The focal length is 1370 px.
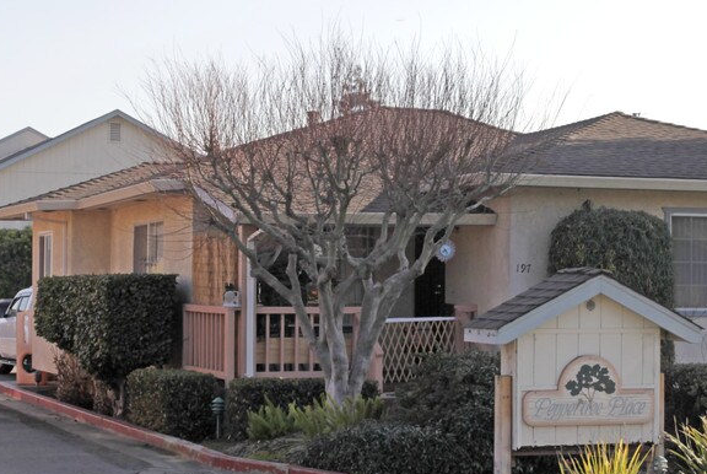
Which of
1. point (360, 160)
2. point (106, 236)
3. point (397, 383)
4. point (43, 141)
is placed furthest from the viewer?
point (43, 141)

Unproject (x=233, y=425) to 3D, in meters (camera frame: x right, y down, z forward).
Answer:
(-1.41, 2.23, 16.38)

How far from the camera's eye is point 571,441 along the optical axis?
39.1 ft

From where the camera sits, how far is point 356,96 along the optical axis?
1535cm

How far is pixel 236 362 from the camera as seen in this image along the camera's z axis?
17038 mm

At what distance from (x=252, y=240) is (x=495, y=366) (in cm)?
378

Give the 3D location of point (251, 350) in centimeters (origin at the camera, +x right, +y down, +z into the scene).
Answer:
(-125, 139, 1690)

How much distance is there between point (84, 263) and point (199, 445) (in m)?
8.36

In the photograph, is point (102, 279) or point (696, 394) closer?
point (696, 394)

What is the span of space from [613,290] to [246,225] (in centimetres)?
619

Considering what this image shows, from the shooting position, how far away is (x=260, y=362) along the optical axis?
17115 mm

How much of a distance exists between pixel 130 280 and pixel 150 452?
10.8 feet

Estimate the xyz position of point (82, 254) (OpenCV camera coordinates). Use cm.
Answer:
(-458, 30, 2357)

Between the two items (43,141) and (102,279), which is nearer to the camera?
(102,279)

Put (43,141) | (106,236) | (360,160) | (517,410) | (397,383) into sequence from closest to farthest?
(517,410), (360,160), (397,383), (106,236), (43,141)

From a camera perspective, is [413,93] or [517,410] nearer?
[517,410]

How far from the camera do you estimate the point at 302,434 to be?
14.9m

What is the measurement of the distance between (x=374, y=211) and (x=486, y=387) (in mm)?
4127

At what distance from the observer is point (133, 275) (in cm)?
1871

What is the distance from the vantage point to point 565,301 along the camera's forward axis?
1176 cm

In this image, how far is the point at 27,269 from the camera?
139ft

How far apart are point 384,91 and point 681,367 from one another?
4.48 metres

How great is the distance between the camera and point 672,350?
56.8ft
